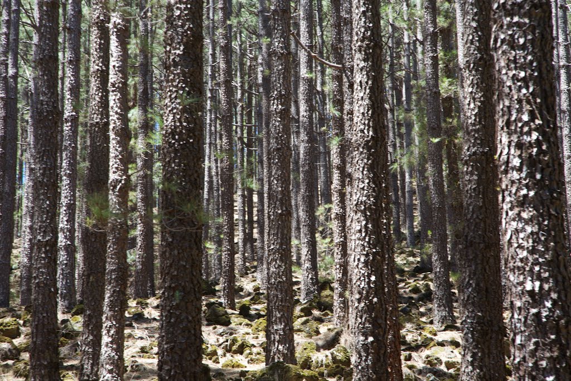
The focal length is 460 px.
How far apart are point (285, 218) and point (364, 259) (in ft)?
7.87

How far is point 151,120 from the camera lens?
14172 millimetres

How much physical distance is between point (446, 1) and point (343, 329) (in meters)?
9.79

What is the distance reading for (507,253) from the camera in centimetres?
390

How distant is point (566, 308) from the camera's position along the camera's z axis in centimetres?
364

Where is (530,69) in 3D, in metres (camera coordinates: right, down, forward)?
(2.03, -1.00, 3.80)

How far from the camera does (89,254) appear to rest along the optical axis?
7.20 meters

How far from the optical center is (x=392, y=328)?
578 cm

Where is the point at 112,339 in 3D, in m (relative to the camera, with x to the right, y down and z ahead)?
(-2.44, 2.10, 6.48)

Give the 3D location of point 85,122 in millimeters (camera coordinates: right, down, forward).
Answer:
(-7512, -2549, 17188)

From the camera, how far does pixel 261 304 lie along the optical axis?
14.5 metres

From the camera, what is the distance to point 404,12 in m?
16.1

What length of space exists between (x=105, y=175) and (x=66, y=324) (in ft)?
16.8

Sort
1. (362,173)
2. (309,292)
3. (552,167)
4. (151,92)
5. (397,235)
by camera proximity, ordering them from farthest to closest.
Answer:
(397,235)
(151,92)
(309,292)
(362,173)
(552,167)

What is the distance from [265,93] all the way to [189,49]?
11160mm

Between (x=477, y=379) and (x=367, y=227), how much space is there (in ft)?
8.57

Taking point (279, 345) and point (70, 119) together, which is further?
point (70, 119)

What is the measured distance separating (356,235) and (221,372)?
3.96 m

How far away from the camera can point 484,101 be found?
6.42 m

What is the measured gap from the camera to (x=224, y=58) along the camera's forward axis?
12.9m

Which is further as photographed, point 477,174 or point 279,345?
point 279,345

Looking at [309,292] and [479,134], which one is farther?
[309,292]

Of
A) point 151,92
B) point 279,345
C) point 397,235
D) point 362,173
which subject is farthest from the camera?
point 397,235
